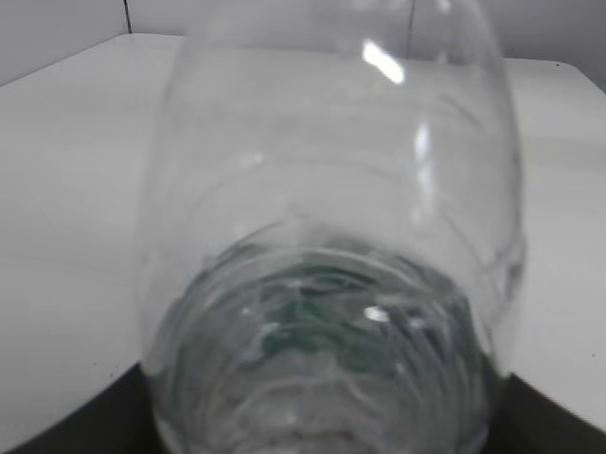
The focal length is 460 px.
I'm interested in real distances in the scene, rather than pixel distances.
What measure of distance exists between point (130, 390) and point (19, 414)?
0.320 ft

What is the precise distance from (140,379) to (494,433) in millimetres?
62

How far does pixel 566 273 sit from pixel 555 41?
1.461 ft

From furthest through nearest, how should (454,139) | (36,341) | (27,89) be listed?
(27,89) → (454,139) → (36,341)

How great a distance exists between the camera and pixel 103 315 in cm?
19.0

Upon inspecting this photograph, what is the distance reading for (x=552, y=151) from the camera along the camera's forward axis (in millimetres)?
331

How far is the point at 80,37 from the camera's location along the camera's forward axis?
20.29 inches

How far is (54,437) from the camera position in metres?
0.070

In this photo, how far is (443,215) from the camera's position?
0.266 meters

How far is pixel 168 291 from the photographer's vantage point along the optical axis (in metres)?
0.205

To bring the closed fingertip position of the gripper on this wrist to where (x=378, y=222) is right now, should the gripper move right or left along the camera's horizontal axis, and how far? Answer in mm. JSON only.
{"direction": "right", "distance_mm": 39}

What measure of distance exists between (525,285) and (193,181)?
0.624 ft

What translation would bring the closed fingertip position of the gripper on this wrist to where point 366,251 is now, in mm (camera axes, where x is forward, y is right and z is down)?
(113, 29, -16)

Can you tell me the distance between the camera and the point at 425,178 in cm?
30.0

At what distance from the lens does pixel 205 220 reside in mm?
251

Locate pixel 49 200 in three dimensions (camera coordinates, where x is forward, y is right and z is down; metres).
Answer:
(0.264, -0.142, -0.007)

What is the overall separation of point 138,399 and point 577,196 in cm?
27.9

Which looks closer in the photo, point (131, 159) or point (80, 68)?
point (131, 159)

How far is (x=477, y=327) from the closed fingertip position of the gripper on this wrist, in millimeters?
104

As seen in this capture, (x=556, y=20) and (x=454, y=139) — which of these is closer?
(x=454, y=139)

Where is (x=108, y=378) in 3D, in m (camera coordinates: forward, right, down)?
(0.164, -0.068, 0.058)

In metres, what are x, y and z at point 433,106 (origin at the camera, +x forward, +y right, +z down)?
(0.403, 0.112, -0.091)

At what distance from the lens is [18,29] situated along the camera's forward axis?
432 mm

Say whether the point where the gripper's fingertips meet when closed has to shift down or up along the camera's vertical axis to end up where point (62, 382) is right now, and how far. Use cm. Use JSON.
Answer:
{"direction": "down", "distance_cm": 2.4}

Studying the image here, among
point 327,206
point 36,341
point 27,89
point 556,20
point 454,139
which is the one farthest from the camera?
point 556,20

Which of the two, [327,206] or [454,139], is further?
[454,139]

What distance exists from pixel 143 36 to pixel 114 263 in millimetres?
470
